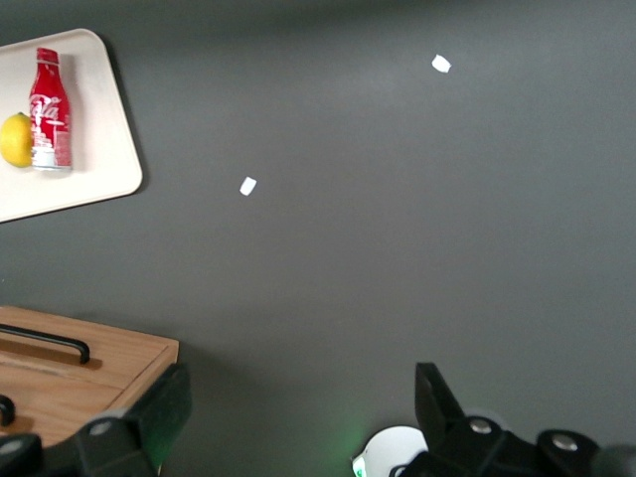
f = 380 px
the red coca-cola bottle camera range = 59.3 cm
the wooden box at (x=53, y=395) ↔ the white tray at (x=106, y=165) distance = 36.4 cm
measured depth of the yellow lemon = 60.2 cm
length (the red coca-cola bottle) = 18.7 cm
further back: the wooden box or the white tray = the white tray
